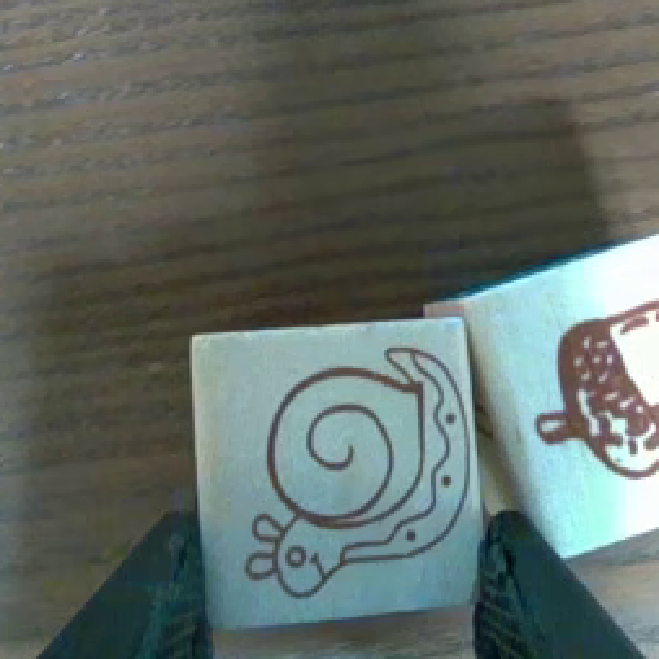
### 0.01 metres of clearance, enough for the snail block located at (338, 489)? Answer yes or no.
No

